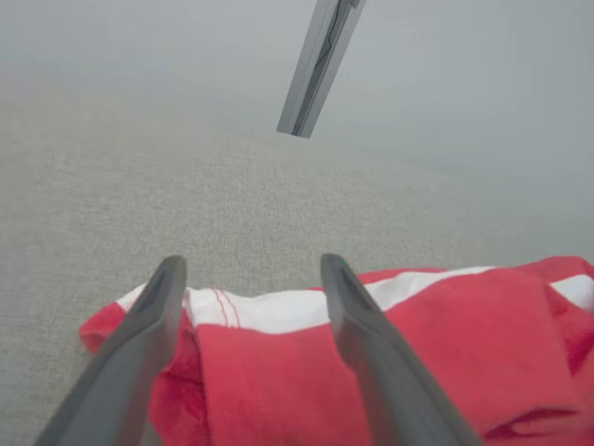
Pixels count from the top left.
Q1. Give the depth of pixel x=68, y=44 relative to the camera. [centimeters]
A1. ~53.6 cm

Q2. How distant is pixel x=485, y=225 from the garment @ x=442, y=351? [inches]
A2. ~9.4 in

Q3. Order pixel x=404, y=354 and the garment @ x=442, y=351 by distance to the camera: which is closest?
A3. Pixel x=404, y=354

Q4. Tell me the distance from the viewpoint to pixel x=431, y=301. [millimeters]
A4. ~146 mm

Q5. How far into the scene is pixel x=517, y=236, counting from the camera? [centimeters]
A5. ~33.7 cm

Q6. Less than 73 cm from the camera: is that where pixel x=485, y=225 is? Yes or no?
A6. Yes

